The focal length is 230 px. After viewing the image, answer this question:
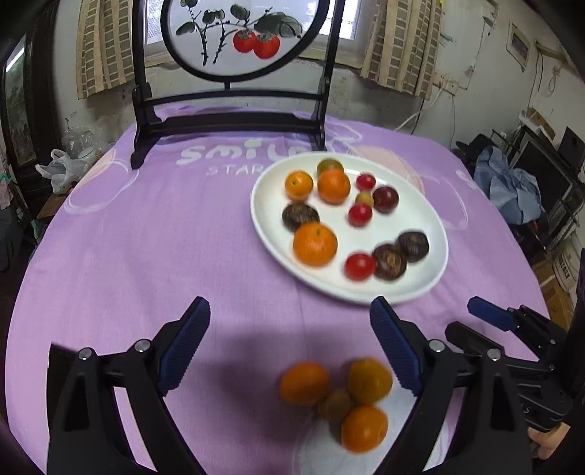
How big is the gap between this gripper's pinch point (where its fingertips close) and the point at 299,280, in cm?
9.1

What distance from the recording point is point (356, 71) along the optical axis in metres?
0.756

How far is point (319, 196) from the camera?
0.940 feet

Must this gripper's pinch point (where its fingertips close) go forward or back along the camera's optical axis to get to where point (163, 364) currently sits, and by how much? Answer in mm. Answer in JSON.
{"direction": "back", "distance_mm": 68}

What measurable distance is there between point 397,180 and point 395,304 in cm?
20.3

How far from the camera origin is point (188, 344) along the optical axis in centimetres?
8.4

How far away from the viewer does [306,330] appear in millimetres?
189

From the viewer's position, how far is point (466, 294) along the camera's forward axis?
0.224m

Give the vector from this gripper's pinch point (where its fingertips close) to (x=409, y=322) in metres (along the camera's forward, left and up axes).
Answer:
(-0.046, -0.053, -0.001)

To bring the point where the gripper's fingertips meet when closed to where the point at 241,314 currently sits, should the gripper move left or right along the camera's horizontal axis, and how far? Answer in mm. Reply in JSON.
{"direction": "left", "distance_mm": 43}

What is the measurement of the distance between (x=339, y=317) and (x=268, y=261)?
91 mm

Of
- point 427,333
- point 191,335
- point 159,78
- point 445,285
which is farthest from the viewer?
point 159,78

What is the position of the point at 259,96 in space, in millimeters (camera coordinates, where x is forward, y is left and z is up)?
(328, 52, 249)

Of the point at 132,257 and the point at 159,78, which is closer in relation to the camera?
the point at 132,257

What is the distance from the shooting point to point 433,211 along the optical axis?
0.902ft

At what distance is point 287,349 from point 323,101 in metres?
0.371

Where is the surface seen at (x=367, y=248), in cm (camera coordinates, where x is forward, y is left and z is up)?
(25.3, -9.1, -0.9)

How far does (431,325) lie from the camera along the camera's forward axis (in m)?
0.199

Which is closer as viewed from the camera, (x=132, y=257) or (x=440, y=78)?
(x=132, y=257)

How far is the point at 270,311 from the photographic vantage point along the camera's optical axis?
0.197 meters

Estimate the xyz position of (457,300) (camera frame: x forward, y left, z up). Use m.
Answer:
(0.219, -0.214, -0.076)

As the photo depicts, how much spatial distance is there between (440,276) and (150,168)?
0.448 meters

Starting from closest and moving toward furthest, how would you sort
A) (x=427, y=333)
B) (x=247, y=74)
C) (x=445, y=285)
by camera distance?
(x=427, y=333), (x=445, y=285), (x=247, y=74)

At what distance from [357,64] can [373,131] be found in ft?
1.855

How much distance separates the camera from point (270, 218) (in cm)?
25.4

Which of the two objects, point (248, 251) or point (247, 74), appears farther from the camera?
point (247, 74)

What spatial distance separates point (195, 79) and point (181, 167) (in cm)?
76.4
